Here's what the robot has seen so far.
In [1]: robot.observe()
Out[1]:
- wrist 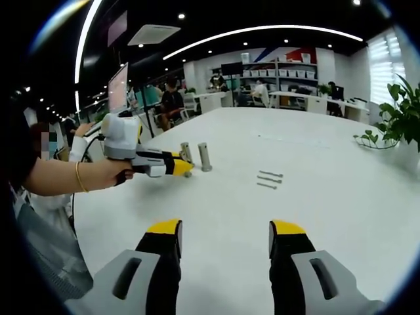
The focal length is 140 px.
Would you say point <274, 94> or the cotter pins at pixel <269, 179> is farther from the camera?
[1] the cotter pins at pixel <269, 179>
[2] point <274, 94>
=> 2
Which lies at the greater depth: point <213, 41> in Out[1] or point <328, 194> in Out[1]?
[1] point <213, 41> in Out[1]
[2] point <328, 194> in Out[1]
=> 1
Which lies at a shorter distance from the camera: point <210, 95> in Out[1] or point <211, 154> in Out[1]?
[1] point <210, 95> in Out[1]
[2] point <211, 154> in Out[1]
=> 2
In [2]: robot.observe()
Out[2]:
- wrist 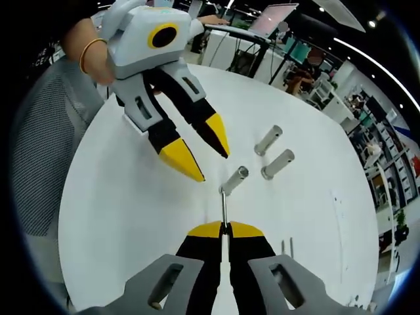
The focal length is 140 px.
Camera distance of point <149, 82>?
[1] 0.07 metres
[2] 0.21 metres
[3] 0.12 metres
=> 3
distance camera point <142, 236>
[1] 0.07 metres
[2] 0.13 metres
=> 2
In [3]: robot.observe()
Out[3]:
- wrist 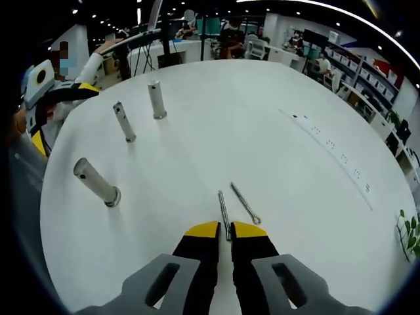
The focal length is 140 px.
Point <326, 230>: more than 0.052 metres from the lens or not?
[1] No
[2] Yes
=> 2
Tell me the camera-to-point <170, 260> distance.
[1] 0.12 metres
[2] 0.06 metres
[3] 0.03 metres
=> 2
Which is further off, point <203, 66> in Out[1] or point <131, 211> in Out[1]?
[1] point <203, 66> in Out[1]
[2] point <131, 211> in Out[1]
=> 1
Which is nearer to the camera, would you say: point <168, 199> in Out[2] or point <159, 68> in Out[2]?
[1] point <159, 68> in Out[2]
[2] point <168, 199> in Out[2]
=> 1
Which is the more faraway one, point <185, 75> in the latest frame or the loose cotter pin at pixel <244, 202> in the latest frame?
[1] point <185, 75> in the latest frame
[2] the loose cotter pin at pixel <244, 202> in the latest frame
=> 1
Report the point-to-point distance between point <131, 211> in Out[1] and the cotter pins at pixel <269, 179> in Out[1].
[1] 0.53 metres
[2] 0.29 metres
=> 2
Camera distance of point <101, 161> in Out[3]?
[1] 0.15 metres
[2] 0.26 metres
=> 1
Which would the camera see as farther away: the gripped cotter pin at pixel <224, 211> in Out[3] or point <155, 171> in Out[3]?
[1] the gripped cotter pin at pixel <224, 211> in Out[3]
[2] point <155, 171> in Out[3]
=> 2
